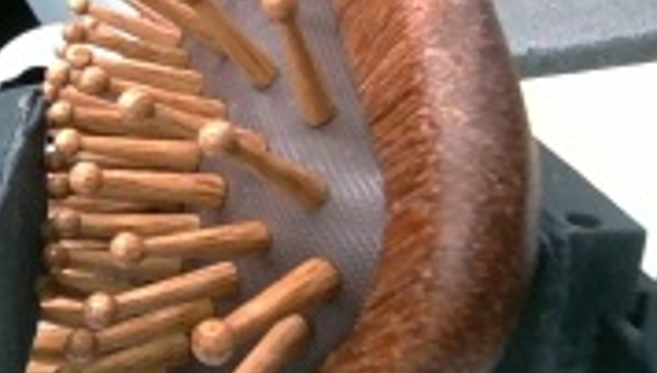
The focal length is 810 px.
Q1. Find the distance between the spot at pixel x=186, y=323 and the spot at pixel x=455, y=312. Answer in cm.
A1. They're about 3.2 centimetres apart.

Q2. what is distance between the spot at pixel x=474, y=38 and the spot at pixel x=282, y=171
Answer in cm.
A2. Around 2.4 centimetres.

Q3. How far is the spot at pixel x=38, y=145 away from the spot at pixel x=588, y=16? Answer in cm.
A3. Just about 140.6 centimetres.

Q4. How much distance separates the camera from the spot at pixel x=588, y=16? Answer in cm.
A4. Somewhere near 139.5 centimetres.

